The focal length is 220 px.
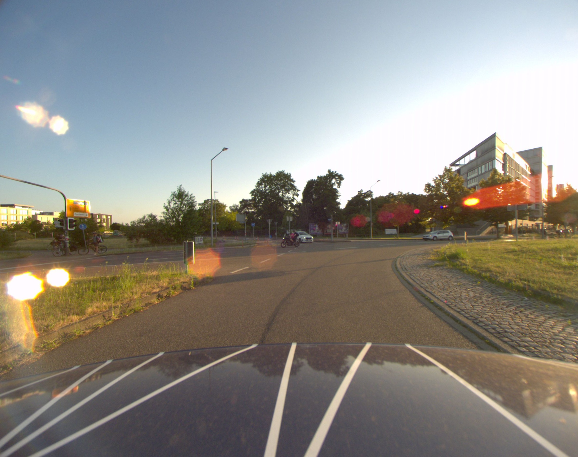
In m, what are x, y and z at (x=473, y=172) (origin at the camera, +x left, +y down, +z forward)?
(-65.49, -19.91, 76.87)

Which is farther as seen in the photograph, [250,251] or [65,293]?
[250,251]

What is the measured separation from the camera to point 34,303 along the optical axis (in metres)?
4.83

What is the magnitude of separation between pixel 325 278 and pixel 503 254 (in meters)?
9.54

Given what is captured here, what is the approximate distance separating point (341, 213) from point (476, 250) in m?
42.2

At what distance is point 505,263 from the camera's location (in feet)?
26.1

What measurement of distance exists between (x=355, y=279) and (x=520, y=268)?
211 inches

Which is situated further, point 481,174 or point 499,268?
point 481,174

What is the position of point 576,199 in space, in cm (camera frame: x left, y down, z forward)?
(-6466, -645, 4799)

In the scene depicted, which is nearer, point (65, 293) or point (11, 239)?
point (65, 293)

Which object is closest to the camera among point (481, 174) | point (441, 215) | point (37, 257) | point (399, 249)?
point (399, 249)

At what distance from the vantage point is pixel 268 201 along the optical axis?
219ft

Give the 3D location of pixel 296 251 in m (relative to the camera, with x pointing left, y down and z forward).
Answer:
(-0.64, 1.87, 17.87)

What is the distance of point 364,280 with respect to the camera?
279 inches

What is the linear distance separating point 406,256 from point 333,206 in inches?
1426

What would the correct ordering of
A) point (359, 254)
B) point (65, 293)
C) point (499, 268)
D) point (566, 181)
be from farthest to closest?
point (566, 181) → point (359, 254) → point (499, 268) → point (65, 293)

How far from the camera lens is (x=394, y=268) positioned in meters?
8.85

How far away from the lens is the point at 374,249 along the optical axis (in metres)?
17.5

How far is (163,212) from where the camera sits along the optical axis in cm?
2896

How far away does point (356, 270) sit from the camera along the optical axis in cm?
878

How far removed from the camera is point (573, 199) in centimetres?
4799

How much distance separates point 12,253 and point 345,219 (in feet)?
200

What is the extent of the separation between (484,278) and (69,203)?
26.6 m
